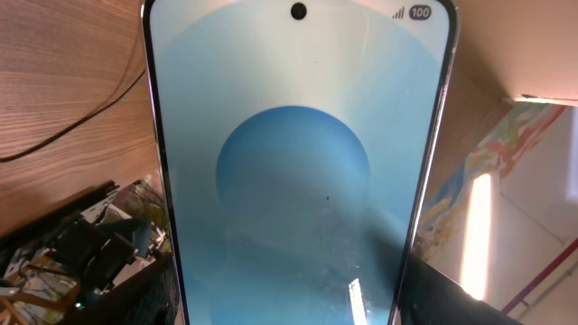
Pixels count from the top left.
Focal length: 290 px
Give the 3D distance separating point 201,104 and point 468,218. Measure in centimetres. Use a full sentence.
The distance from point 201,104 to point 468,218 is 237.6 centimeters.
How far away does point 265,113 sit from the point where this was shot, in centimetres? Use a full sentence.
From the viewpoint of this photo, point 265,113 is 7.3 centimeters away.
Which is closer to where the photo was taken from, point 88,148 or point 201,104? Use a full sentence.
Between point 88,148 and point 201,104, the one that comes first in depth is point 201,104.
